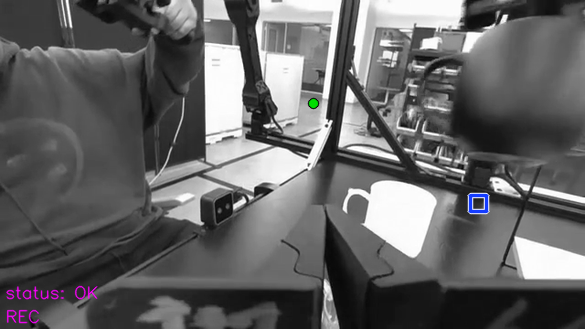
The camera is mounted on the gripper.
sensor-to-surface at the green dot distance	4407 mm
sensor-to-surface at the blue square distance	598 mm
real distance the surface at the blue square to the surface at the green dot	3936 mm
